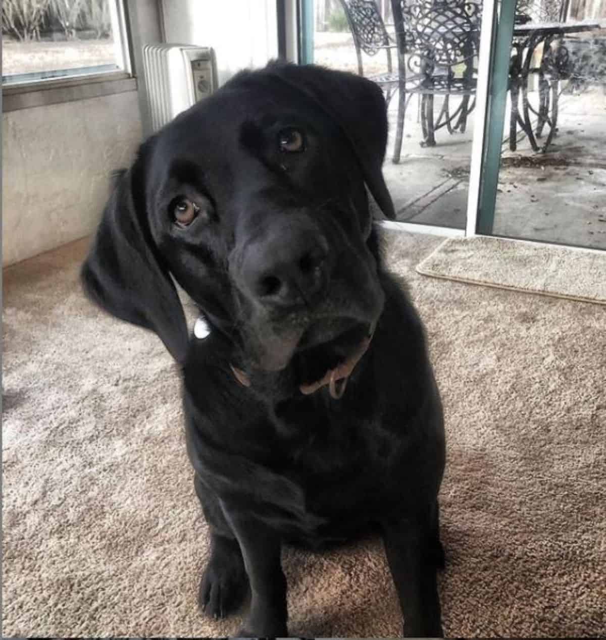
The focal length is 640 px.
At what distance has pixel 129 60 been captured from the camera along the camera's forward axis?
289 centimetres

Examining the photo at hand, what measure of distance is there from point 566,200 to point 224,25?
1.64 meters

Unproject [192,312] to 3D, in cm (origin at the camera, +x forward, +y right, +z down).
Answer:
(98, -17, -1)

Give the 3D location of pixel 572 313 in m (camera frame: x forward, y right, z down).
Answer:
(2.01, 0.85, -0.02)

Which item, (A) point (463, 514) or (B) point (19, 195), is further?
(B) point (19, 195)

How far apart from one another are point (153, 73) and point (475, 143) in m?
1.43

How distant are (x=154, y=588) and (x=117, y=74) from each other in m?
2.38

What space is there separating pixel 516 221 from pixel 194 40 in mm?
1629

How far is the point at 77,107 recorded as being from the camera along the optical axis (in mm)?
2688

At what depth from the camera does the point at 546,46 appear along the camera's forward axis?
8.18 ft

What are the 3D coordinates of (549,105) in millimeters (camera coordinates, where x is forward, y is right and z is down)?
(2615, 1009, -876)

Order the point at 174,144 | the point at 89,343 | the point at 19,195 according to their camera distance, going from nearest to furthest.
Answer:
the point at 174,144, the point at 89,343, the point at 19,195

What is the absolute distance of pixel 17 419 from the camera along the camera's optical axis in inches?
64.9

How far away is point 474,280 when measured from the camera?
225 cm

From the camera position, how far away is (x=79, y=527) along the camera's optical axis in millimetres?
1315

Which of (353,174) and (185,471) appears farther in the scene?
(185,471)

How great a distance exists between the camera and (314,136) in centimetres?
82

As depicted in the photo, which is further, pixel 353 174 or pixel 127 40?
pixel 127 40

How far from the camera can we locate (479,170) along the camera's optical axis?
104 inches

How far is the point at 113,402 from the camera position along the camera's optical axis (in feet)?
5.61

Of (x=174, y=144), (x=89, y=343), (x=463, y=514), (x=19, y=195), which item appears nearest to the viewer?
(x=174, y=144)

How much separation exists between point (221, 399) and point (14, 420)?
98cm

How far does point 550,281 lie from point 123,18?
2140 millimetres
